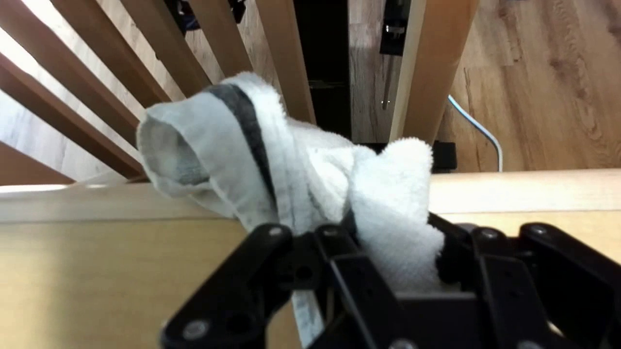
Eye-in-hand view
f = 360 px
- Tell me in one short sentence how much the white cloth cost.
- The photo doesn't show what the cloth cost, so I can't tell.
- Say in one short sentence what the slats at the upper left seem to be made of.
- The slats seem to be made of wood.
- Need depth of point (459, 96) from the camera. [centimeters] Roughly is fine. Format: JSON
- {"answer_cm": 101}
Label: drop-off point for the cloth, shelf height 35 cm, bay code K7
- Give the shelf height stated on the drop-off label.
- 35 cm
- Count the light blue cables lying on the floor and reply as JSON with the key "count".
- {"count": 1}
